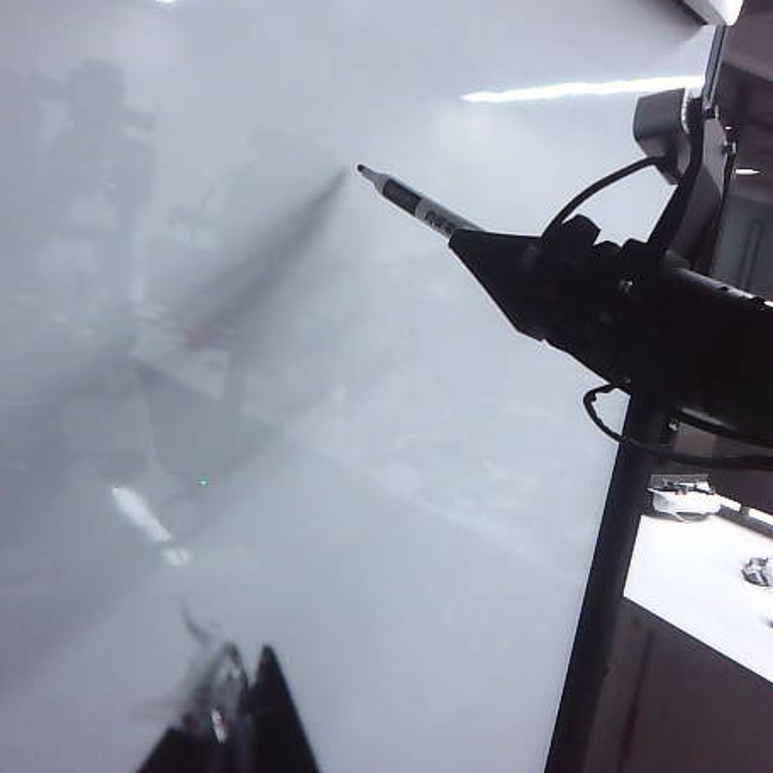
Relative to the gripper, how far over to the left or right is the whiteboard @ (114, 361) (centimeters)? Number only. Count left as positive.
9.8
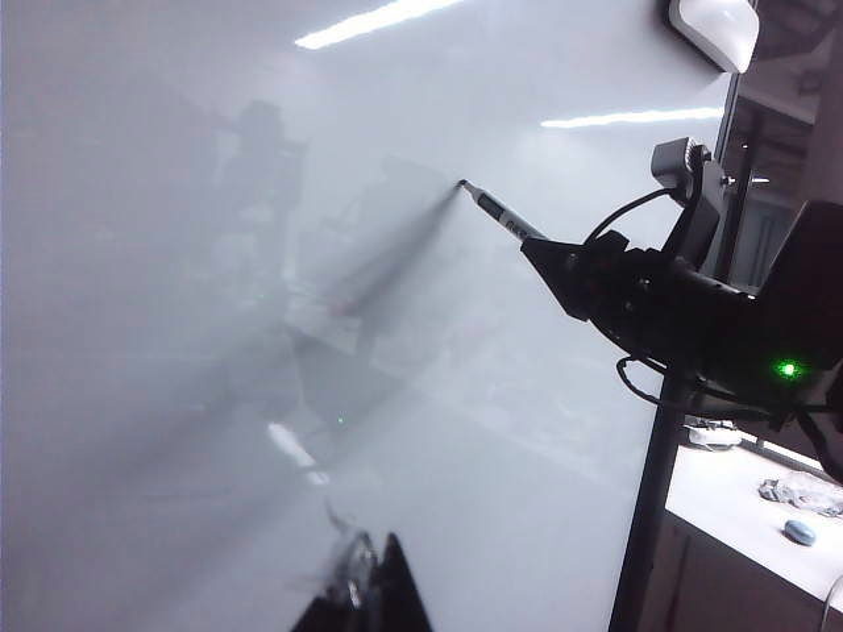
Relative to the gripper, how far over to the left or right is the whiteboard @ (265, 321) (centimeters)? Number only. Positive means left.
10.7
